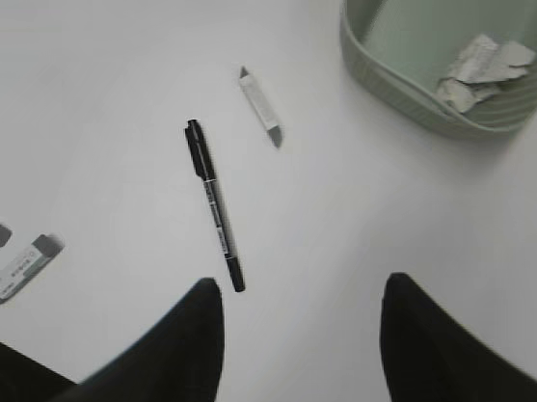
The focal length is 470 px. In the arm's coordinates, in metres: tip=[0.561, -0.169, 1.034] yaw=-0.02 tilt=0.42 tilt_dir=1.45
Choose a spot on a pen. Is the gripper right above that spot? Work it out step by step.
Pen: at (204, 169)
Where the gripper would land: (285, 243)
Error right in the image: about -0.062 m
Error up in the image: about 0.058 m
Image right, in the arm's axes = (cos(yaw), sin(yaw)) = (cos(-0.02), sin(-0.02)) = (1.000, -0.020)
Image up, in the arm's axes = (-sin(yaw), cos(yaw)) = (0.020, 1.000)
Move = error right * image right + error up * image up = -0.062 * (1.000, -0.020) + 0.058 * (0.020, 1.000) = (-0.061, 0.059) m
Target = tip + move = (0.561, -0.169) + (-0.061, 0.059) = (0.500, -0.110) m
Distance to move = sqrt((-0.061)^2 + 0.059^2) = 0.085 m
Lined up (within 0.02 m)? 0.085 >= 0.02, so no
